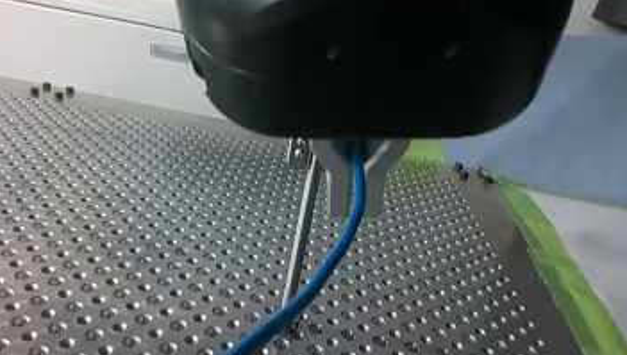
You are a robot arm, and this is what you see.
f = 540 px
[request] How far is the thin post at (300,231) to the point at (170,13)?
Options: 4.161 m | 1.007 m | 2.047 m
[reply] 1.007 m
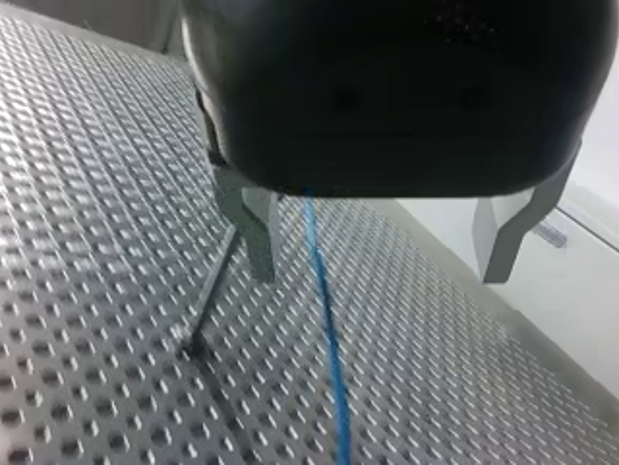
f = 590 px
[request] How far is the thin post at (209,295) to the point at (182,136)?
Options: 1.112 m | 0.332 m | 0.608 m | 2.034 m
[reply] 0.332 m
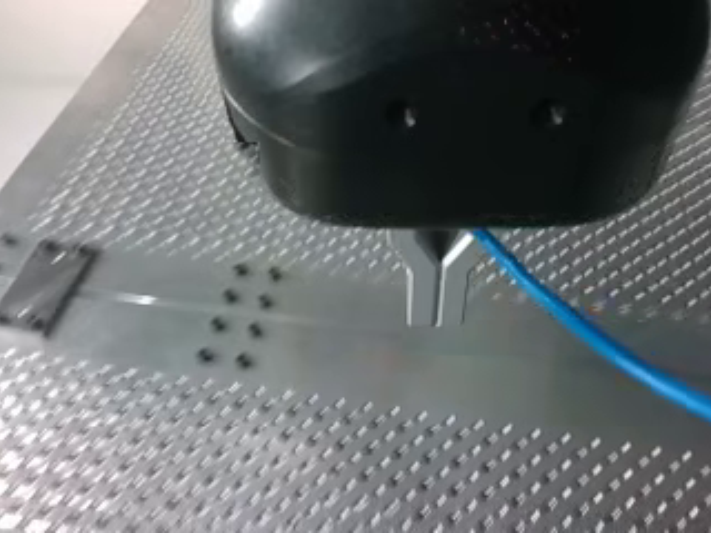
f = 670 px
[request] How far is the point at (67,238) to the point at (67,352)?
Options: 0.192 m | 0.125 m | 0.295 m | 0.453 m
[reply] 0.125 m
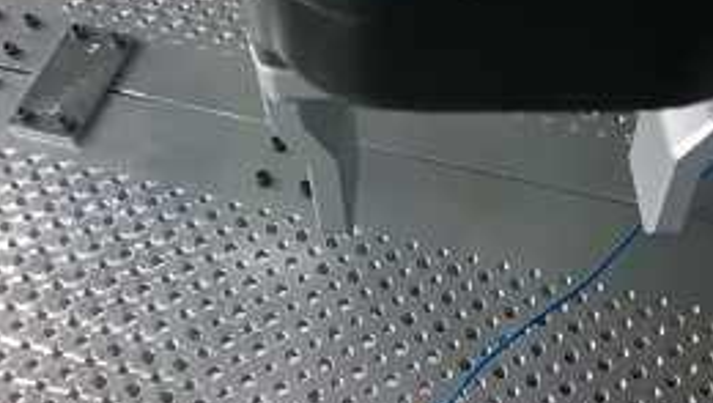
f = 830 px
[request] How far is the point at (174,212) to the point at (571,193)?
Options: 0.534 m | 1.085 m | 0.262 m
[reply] 0.262 m
